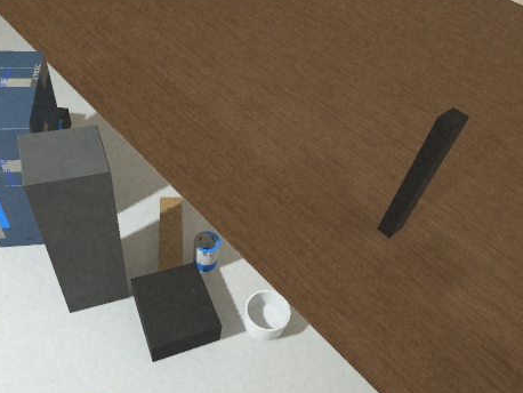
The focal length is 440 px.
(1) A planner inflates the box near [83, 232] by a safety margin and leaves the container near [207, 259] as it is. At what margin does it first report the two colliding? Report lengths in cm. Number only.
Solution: 8
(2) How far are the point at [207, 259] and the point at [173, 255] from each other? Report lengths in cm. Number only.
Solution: 5
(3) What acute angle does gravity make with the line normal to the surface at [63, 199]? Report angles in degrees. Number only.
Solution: 90
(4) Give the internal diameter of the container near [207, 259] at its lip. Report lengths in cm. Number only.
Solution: 2
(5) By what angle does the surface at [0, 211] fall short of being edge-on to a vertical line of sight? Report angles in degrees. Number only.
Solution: 0
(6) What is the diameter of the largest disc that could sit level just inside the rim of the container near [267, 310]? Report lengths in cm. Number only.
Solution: 4
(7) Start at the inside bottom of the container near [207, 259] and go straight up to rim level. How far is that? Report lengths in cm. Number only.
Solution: 3
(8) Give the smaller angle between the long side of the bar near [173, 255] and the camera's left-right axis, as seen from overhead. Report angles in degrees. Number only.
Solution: 83
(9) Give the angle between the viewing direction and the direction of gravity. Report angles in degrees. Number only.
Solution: 45
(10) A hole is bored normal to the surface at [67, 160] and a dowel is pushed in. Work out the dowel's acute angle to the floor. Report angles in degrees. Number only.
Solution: 90
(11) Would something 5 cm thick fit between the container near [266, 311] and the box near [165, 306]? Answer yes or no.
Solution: no
